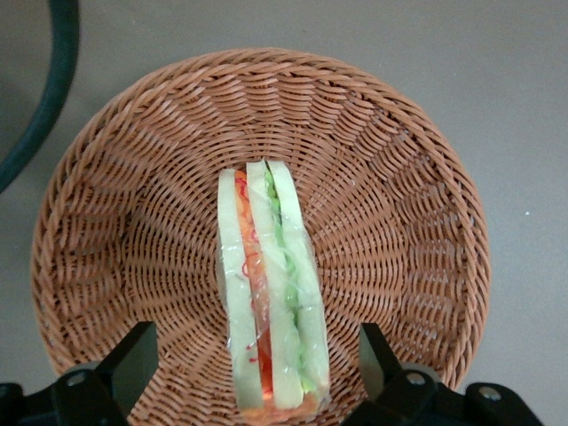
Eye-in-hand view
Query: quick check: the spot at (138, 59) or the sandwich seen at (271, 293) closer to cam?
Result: sandwich seen at (271, 293)
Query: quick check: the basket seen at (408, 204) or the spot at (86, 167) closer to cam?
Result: spot at (86, 167)
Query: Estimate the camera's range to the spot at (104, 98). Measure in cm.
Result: 25.6
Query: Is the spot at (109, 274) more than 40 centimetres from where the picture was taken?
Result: No
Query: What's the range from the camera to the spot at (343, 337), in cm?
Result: 26.6
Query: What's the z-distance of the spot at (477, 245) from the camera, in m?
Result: 0.219
